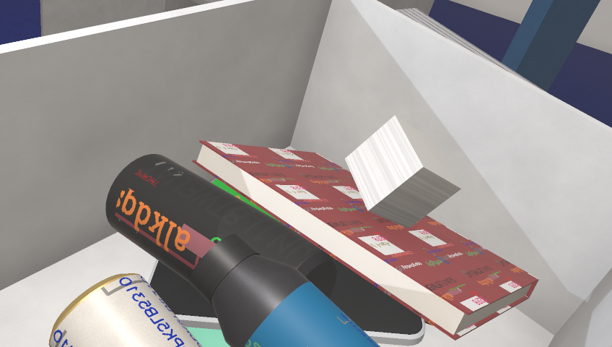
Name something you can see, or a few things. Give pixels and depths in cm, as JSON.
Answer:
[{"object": "bottle", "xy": [270, 301], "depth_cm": 23.0}, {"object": "cube", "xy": [401, 173], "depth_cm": 30.3}]

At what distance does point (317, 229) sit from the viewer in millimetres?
292

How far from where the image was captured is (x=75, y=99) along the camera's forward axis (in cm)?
32.8

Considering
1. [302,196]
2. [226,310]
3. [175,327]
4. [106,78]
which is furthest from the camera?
[106,78]

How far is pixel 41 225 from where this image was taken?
1.195 feet

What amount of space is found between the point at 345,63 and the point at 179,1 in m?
1.892

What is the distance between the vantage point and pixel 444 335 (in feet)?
1.416

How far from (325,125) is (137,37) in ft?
0.750

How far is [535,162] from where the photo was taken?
0.419m

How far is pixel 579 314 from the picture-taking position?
0.404 m

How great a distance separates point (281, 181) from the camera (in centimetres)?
32.5

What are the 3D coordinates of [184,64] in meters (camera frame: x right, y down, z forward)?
(-0.080, -0.072, 0.383)

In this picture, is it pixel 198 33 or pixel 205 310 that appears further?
pixel 198 33

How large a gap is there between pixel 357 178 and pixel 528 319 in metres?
0.237

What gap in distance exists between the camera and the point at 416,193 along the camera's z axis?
0.311 metres

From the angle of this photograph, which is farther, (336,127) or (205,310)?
(336,127)

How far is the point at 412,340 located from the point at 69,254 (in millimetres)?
241

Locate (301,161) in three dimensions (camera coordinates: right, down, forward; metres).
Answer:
(-0.003, -0.008, 0.391)
